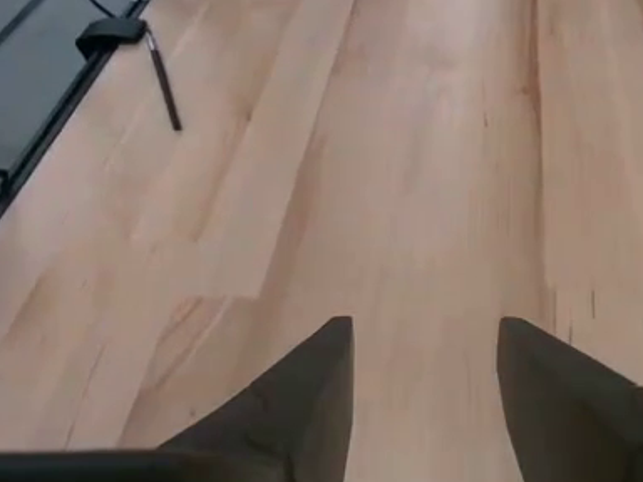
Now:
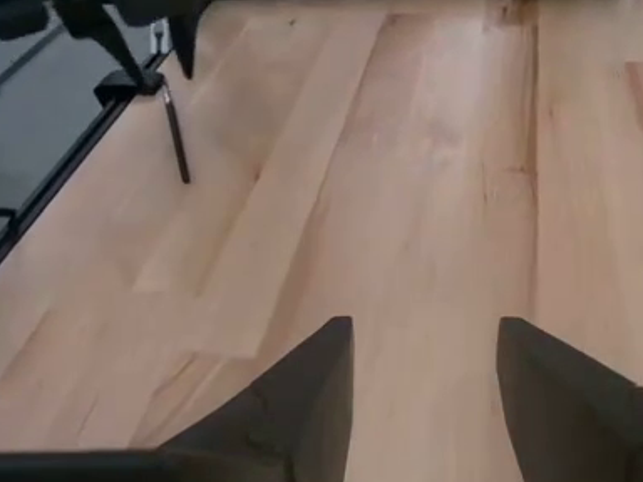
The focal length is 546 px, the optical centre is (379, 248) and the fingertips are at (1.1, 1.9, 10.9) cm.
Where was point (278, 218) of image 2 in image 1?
[273, 158]
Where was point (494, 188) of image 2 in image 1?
[495, 112]
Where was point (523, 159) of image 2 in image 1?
[524, 80]
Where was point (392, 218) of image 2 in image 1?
[390, 150]
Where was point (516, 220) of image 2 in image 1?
[519, 145]
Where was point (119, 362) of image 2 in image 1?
[123, 311]
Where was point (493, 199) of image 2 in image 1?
[494, 124]
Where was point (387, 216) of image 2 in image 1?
[385, 149]
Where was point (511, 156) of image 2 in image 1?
[512, 78]
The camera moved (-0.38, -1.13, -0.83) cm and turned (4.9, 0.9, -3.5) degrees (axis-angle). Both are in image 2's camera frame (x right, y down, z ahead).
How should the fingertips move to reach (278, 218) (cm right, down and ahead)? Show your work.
Match in image 1: (273, 158)
Lens distortion: small
With the camera's turn undone = (273, 158) rotated by (-4.9, -0.9, 3.5) degrees = (270, 199)
Disparity in y = 199 - 218 = -19 px
Pixels from centre = 199 - 248 = -49 px
Depth = (focal length * move down - pixels from centre * move ahead) / disparity = (546 * (-1.13) - (-49) * (-0.83)) / (-19) = (-616.98 - 40.67) / (-19) = -657.65 / (-19) = 34.6 cm
Right of the camera = (x - centre x) * depth / focal length = (278 - 379) * 34.6 / 546 = -6.4 cm
Down from the camera = (y - centre y) * depth / focal length = (218 - 248) * 34.6 / 546 = -1.9 cm
From the fingertips = (right, down, depth) - fingertips = (-6.4, -1.9, 34.6) - (1.1, 1.9, 10.9) = (-7.5, -3.8, 23.7) cm
Would closing now pinch that exact spot? no
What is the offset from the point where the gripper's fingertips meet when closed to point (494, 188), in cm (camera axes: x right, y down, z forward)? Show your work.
Match in image 1: (495, 112)
Lens distortion: small
With the camera's turn undone = (495, 112) rotated by (-4.9, -0.9, 3.5) degrees = (491, 168)
Disparity in y = 168 - 188 = -20 px
Pixels from centre = 168 - 248 = -80 px
Depth = (focal length * move down - pixels from centre * move ahead) / disparity = (546 * (-1.13) - (-80) * (-0.83)) / (-20) = (-616.98 - 66.4) / (-20) = -683.38 / (-20) = 34.2 cm
Right of the camera = (x - centre x) * depth / focal length = (494 - 379) * 34.2 / 546 = 7.2 cm
Down from the camera = (y - centre y) * depth / focal length = (188 - 248) * 34.2 / 546 = -3.8 cm
From the fingertips = (right, down, depth) - fingertips = (7.2, -3.8, 34.2) - (1.1, 1.9, 10.9) = (6.1, -5.7, 23.3) cm
Would closing now pinch that exact spot? no
